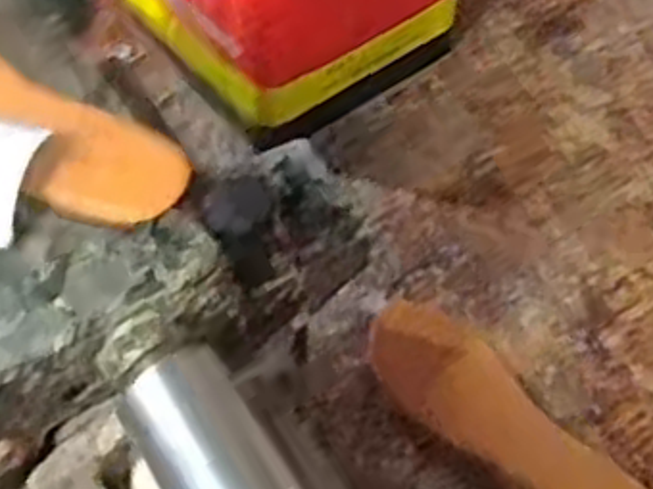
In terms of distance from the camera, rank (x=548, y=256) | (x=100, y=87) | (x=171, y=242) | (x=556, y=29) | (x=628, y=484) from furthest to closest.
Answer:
(x=556, y=29)
(x=548, y=256)
(x=628, y=484)
(x=100, y=87)
(x=171, y=242)

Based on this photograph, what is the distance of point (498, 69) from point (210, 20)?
0.30 metres

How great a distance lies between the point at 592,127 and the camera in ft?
3.59

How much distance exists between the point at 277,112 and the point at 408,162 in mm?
125

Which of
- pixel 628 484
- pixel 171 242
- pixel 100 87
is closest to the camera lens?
pixel 171 242

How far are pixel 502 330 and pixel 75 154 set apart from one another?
1.572 feet

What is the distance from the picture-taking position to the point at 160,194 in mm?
574

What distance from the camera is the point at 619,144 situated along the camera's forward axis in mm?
1077

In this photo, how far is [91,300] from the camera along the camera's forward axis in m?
0.56

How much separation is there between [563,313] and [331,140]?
256 mm

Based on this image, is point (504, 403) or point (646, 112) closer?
point (504, 403)

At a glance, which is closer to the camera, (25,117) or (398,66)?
(25,117)

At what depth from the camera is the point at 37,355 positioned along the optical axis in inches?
21.42

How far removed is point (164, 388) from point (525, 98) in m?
0.66

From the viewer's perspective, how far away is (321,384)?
2.924ft

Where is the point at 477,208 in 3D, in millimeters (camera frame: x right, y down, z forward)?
(133, -32, 1028)

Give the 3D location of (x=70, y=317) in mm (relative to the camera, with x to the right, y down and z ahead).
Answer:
(-116, 32, 551)

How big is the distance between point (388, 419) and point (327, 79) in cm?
32.2

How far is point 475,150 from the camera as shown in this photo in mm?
1065

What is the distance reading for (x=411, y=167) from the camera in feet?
3.42

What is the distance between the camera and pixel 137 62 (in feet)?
3.62

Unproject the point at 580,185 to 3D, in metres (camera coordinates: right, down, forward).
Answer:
(0.230, -0.053, 1.045)

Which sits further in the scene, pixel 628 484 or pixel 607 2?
pixel 607 2
